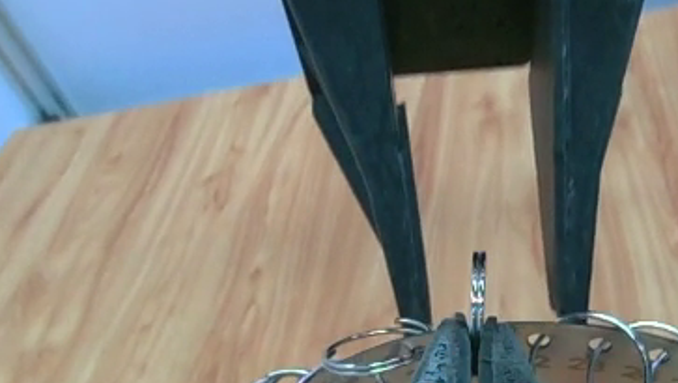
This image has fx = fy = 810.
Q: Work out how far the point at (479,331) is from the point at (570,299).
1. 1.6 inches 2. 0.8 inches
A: 1
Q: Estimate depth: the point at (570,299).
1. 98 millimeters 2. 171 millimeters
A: 2
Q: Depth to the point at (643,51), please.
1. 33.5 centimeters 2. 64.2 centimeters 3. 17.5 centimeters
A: 2
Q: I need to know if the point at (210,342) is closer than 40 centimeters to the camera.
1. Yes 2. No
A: 2
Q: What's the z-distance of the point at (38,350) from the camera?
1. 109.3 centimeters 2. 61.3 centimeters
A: 2
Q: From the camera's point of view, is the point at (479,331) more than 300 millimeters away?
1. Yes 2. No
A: 2
